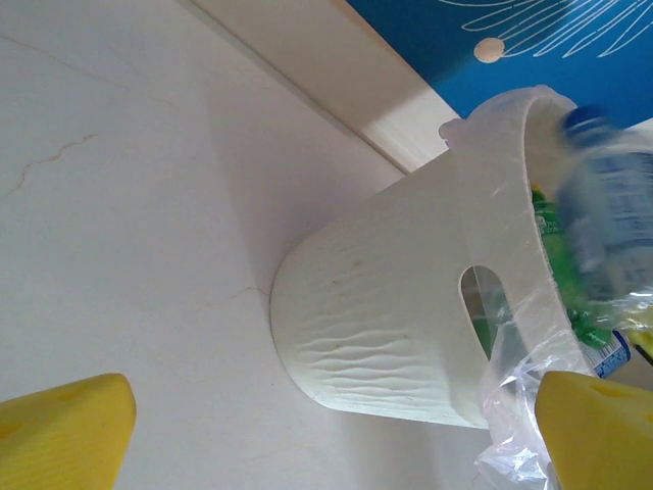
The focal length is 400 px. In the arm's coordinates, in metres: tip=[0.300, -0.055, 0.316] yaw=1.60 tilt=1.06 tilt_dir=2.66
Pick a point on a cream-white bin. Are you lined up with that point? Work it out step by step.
Cream-white bin: at (374, 337)
Spot straight below the gripper: (74, 414)
Offset right in the picture: about 0.168 m
Offset up in the picture: about 0.054 m
Picture right, in the arm's axes = (cos(yaw), sin(yaw)) = (cos(1.60), sin(1.60)) = (-0.029, 1.000)
Picture up, in the arm's axes = (-sin(yaw), cos(yaw)) = (-1.000, -0.029)
Move = offset right * picture right + offset up * picture up = 0.168 * (-0.029, 1.000) + 0.054 * (-1.000, -0.029) = (-0.059, 0.166) m
Goal = tip + move = (0.300, -0.055) + (-0.059, 0.166) = (0.241, 0.111) m
Length of the move = sqrt((-0.059)^2 + 0.166^2) = 0.176 m
Lined up (within 0.02 m)? 0.176 >= 0.02, so no
